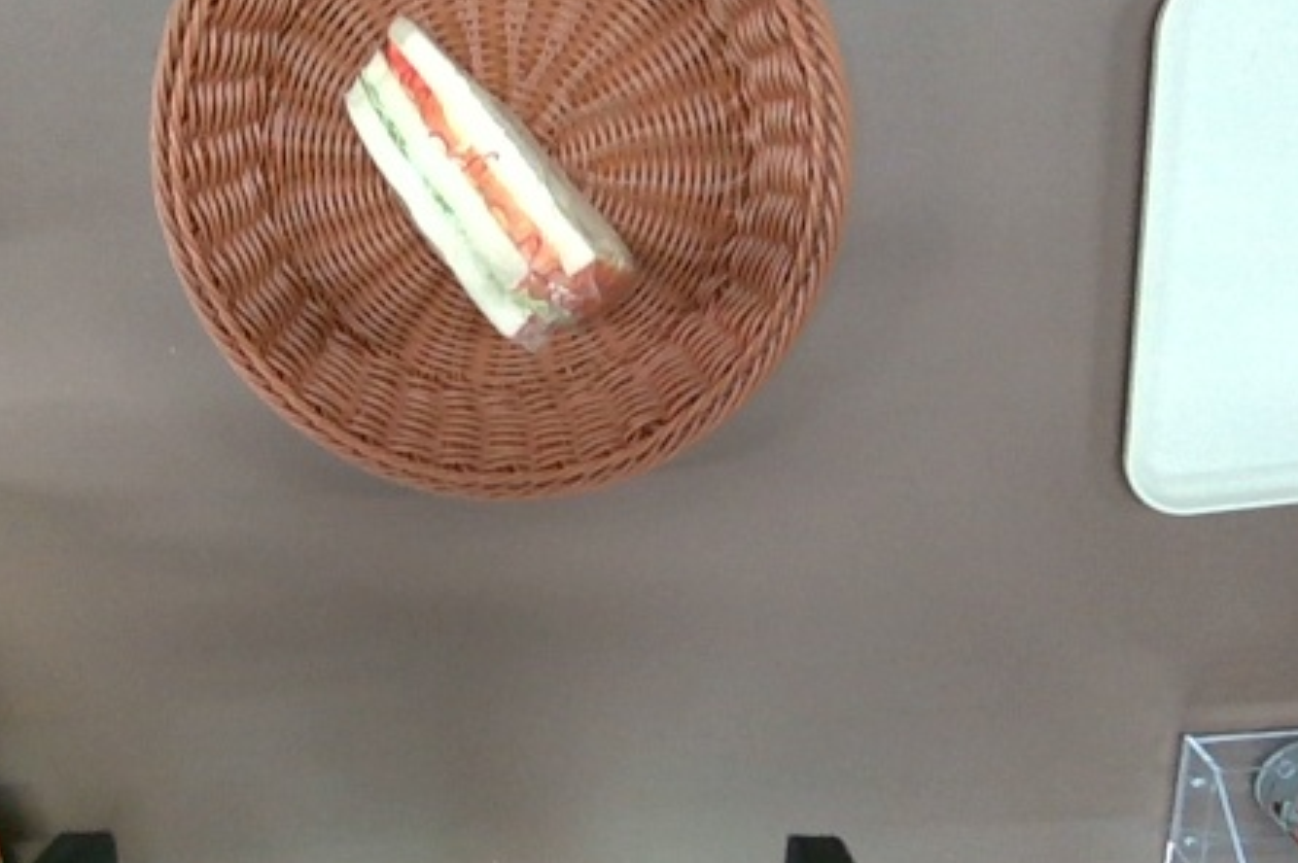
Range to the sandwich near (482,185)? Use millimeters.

The sandwich near (482,185) sits about 436 mm away.

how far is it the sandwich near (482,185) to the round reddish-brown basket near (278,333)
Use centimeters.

roughly 14.0 cm

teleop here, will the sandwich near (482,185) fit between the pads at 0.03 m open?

no

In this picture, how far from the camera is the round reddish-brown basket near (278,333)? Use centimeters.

About 52.4 cm.

